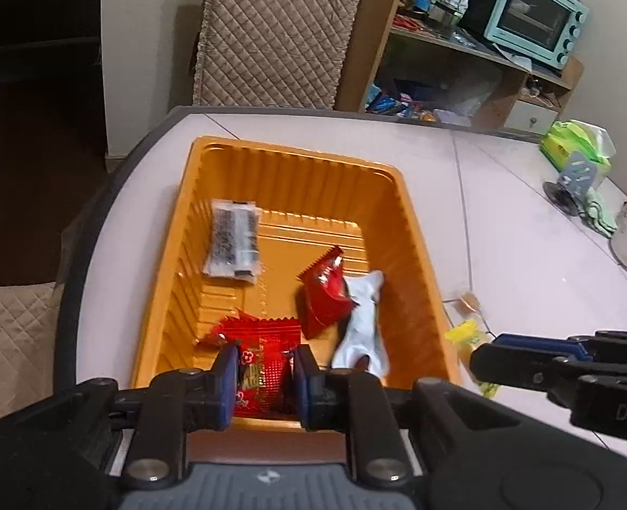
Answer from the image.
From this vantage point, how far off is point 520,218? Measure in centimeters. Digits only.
56.4

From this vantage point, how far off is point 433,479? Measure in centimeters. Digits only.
5.7

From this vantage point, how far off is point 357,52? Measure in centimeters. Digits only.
106.5

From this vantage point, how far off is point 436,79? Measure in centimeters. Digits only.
149.0

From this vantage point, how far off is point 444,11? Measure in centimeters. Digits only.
101.8

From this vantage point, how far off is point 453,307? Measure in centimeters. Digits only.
41.0

